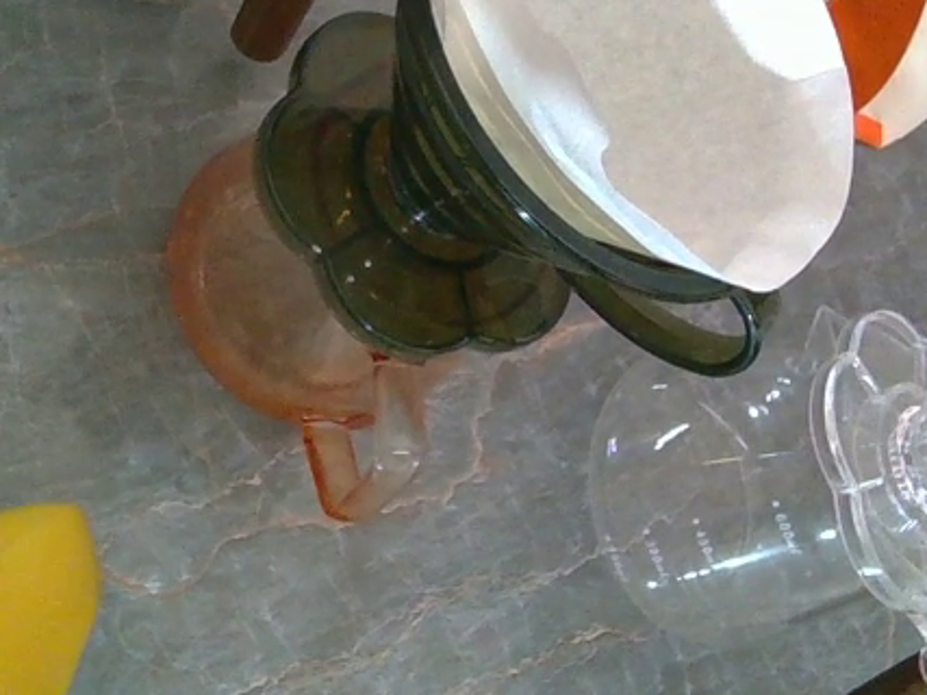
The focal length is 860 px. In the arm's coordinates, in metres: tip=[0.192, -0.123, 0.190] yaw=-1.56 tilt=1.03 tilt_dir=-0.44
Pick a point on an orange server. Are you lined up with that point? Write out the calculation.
Orange server: pixel (265, 283)
Spot straight below the gripper: (125, 591)
Error right in the image ≈ 0.019 m
Error up in the image ≈ 0.085 m
Image right, in the arm's axes = (cos(yaw), sin(yaw)) = (cos(-1.56), sin(-1.56)) = (0.011, -1.000)
Image up, in the arm's axes = (-sin(yaw), cos(yaw)) = (1.000, 0.011)
Move = error right × image right + error up × image up = 0.019 × (0.011, -1.000) + 0.085 × (1.000, 0.011) = (0.085, -0.018) m
New position = tip + move = (0.192, -0.123) + (0.085, -0.018) = (0.277, -0.141) m
Distance to move = √(0.085² + (-0.018)²) = 0.087 m
Lined up (within 0.02 m)? 0.087 ≥ 0.02, so no
